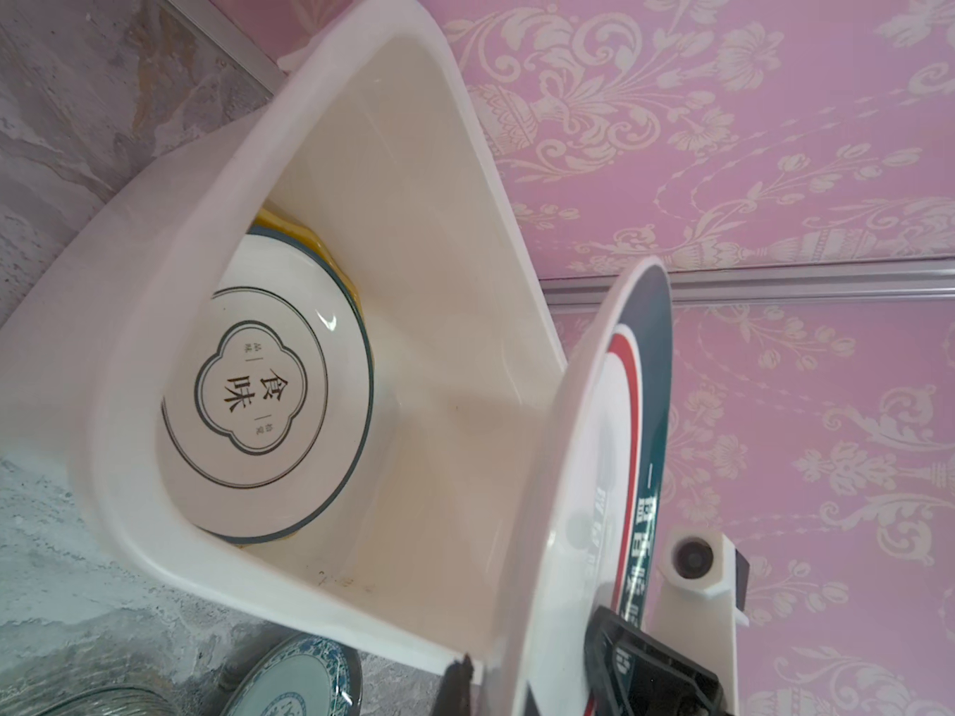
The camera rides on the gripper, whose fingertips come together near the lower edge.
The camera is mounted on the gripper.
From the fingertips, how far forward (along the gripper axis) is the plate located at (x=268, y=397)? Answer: For the fingertips to be even with the plate located at (x=268, y=397), the arm must advance 21.8 cm.
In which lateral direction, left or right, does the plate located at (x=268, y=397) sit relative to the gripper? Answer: With respect to the fingers, the plate located at (x=268, y=397) is located on the left.
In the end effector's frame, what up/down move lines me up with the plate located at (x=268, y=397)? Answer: In the gripper's own frame, the vertical correction needed to align with the plate located at (x=268, y=397) is 4.2 cm down.
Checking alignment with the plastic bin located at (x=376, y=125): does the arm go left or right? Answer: To bring the tool in line with the plastic bin, nudge it left.
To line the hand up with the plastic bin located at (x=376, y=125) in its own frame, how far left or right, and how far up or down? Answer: In the gripper's own frame, pointing the fingers straight at the plastic bin located at (x=376, y=125) calls for a shift of 5.6 cm to the left and 10.2 cm up.
